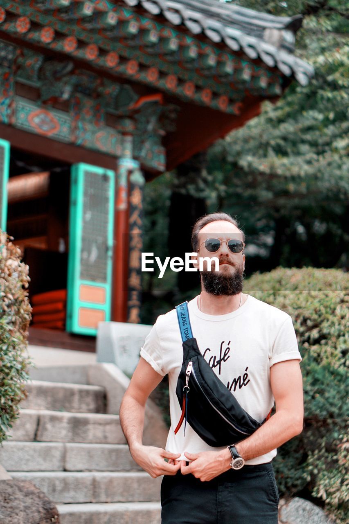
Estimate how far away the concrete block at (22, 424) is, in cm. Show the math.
Edges: (23, 410), (23, 441)
True span ~ 22.0 cm
Apparent span = 441 - 410 = 31 px
Focal length ~ 770 px
Depth = focal length * true span / apparent span = 770 * 22.0 / 31 = 546.5 cm
